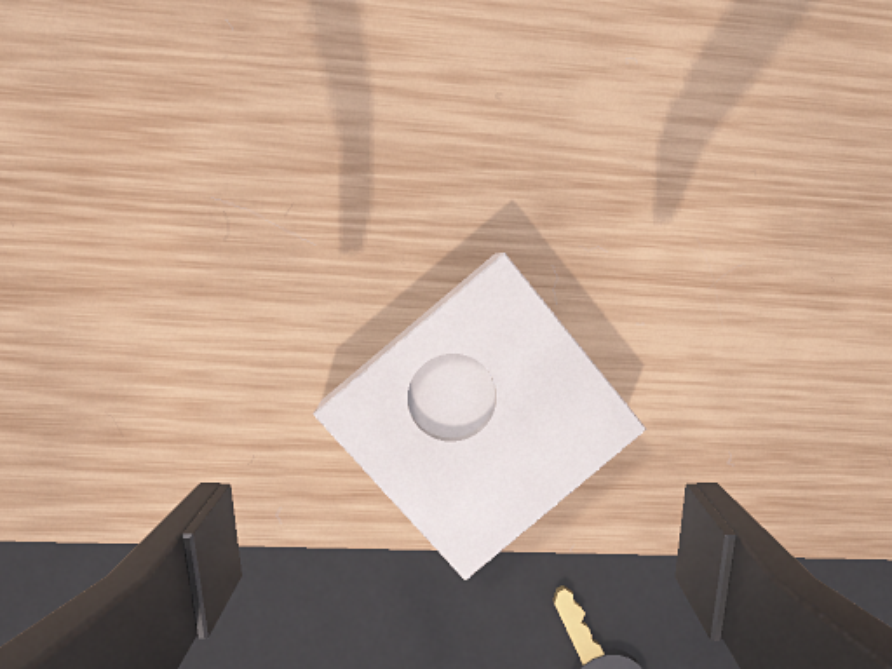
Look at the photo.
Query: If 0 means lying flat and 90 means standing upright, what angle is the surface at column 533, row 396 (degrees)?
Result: 0
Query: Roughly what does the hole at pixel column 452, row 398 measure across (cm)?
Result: 2.4
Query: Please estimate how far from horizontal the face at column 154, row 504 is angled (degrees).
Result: 0
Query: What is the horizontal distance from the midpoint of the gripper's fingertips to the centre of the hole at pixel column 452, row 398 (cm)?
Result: 1.3
